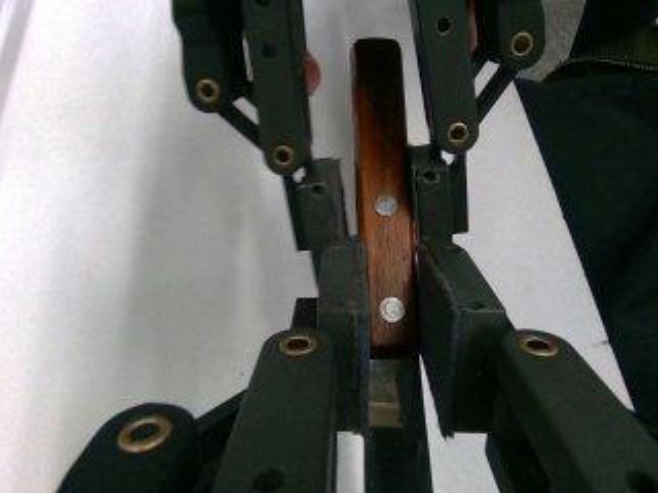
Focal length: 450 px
Check the photo: how much farther is point (97, 187) than the wooden handle at (385, 220) (inches)? Answer: About 3.6 in.
Check the photo: how much farther is point (151, 40) than point (387, 159) (inches)? Answer: About 4.8 in.
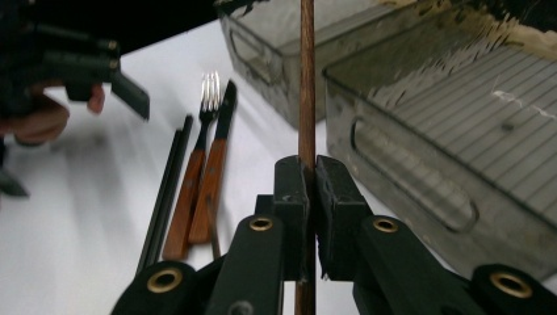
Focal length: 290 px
Check the photo: how much farther is point (118, 117) than point (246, 164) (inches)? Answer: About 2.9 in.
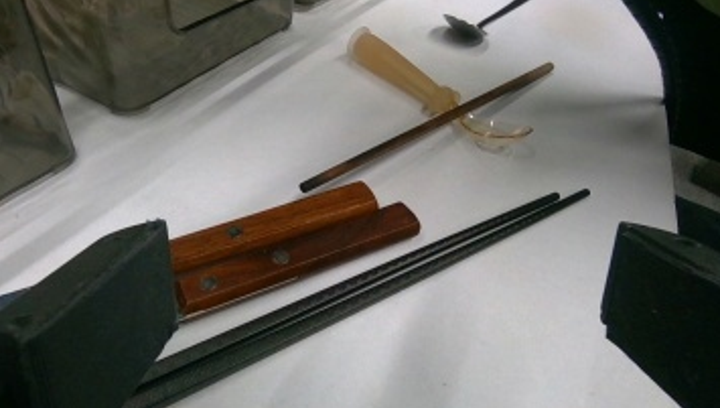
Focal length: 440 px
Check the photo: how much farther is the amber spoon at (416, 80) than the black chopsticks at (406, 262) (inches)? Answer: About 3.4 in.
